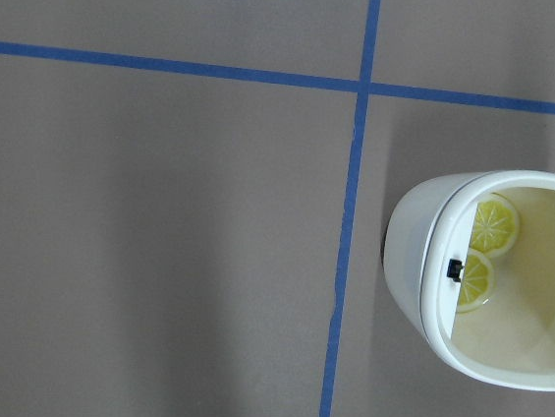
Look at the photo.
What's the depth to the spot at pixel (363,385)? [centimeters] 41.5 cm
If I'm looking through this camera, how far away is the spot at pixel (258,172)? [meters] 0.400 m
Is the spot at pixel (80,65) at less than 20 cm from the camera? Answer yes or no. no
